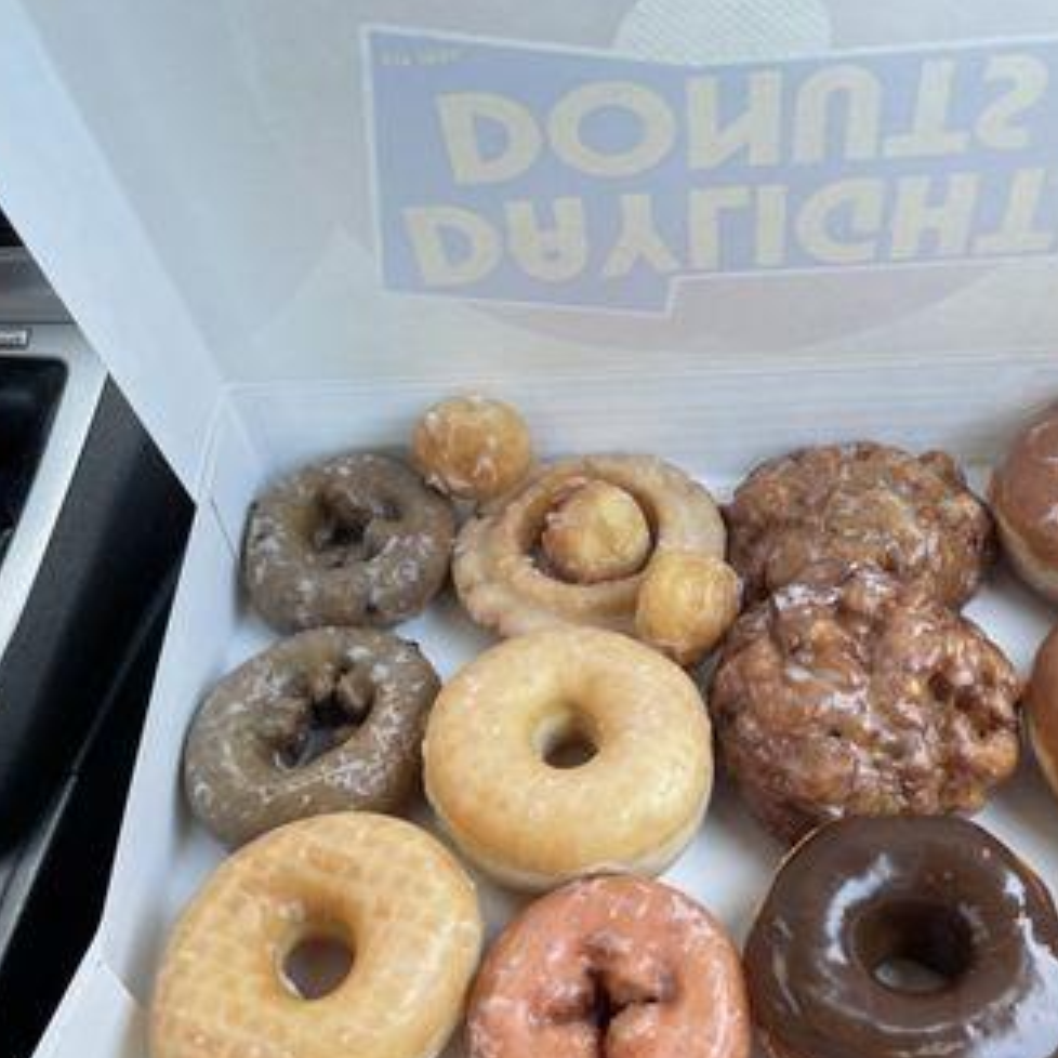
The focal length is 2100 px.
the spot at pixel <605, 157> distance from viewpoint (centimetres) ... 59.8
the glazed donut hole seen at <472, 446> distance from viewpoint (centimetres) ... 66.4
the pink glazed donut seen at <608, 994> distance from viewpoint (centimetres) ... 56.8
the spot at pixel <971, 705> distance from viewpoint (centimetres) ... 60.9
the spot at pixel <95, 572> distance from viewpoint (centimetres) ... 63.4
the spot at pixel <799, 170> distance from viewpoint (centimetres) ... 60.3
